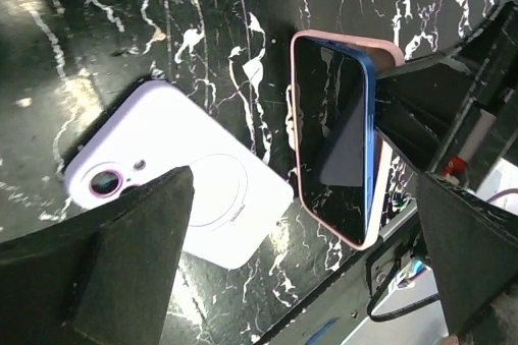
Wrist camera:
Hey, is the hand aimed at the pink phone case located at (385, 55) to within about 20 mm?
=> nope
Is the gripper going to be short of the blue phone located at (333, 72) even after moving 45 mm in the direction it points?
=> yep
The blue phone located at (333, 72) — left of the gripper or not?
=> nope
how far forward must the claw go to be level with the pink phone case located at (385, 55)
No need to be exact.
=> Roughly 4 in ahead of the tips.
